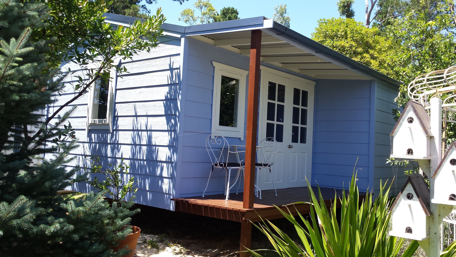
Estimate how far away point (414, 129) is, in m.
1.640
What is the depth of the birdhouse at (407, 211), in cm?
164.1
